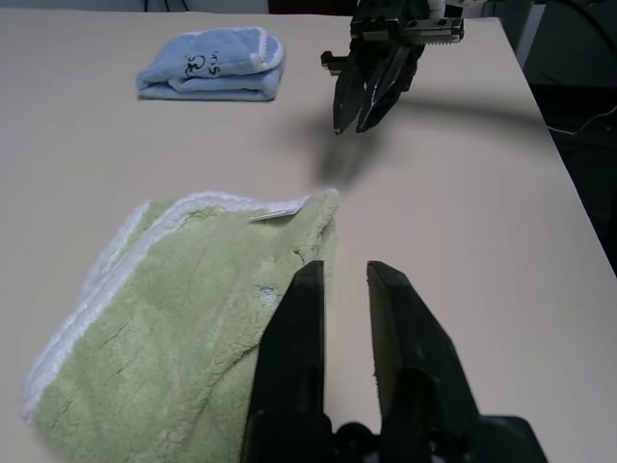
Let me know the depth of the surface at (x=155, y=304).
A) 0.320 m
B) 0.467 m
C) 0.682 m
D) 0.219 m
D) 0.219 m
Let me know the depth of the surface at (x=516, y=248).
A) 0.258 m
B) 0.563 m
A) 0.258 m
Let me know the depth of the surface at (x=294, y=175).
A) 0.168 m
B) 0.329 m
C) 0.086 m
B) 0.329 m
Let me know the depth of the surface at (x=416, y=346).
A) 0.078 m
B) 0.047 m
A) 0.078 m
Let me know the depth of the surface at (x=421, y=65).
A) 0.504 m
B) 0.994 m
A) 0.504 m
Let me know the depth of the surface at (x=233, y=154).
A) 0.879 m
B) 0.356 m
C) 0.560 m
B) 0.356 m
